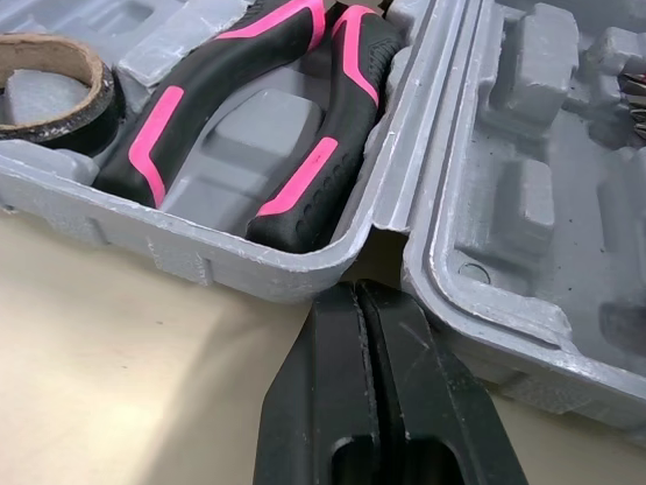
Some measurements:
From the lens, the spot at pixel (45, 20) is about 13.1cm away.
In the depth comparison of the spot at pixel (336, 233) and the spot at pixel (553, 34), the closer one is the spot at pixel (336, 233).
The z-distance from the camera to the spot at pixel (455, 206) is 9.5cm.
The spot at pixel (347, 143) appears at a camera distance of 10.7cm.
